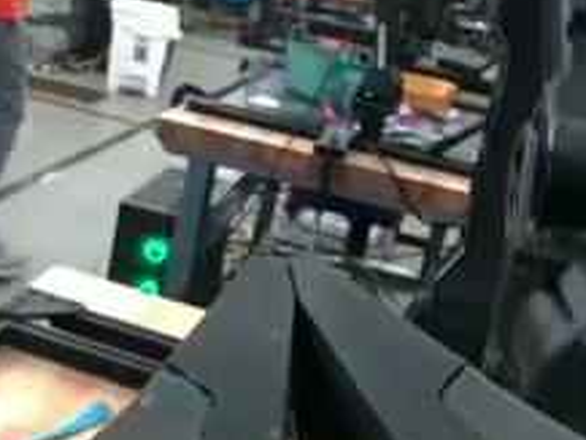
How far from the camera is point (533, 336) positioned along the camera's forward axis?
395 mm

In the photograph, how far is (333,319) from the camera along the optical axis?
88mm

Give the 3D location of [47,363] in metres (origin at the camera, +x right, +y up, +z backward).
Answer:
(-0.211, -0.122, -0.744)

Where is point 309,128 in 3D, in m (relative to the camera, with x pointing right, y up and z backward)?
(0.031, 0.198, -1.870)

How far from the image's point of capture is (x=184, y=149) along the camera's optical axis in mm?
1804

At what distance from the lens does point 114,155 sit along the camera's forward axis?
4.532 metres

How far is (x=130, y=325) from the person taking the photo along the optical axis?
81.4 centimetres

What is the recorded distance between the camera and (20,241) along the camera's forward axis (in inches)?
127.14

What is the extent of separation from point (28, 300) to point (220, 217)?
1.359 meters

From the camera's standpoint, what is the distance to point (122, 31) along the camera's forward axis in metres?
5.267

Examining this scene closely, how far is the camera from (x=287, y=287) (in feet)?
0.315

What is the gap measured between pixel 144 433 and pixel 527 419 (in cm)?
2.9

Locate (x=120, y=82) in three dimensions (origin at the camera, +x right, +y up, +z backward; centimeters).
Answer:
(-109.5, 87.1, -540.2)

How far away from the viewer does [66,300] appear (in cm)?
82.8
